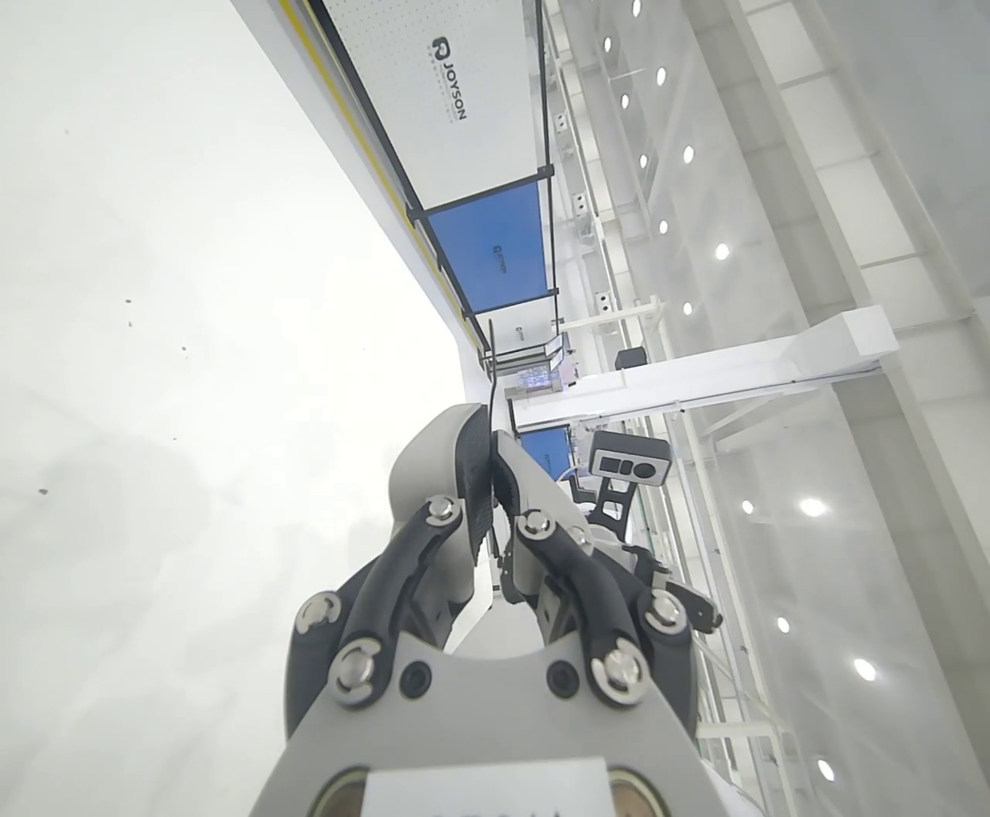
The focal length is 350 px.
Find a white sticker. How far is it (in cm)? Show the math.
Pixel: (541, 787)
Edge pixels: (366, 787), (609, 787)
Span in the image = 609 − 366 = 243 px
Physical span ≈ 3.6 cm
Depth = focal length × physical span / span in the image = 350 × 3.6 / 243 = 5.2 cm
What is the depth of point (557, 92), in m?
5.059
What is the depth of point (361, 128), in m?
1.899
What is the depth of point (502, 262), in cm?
274.0
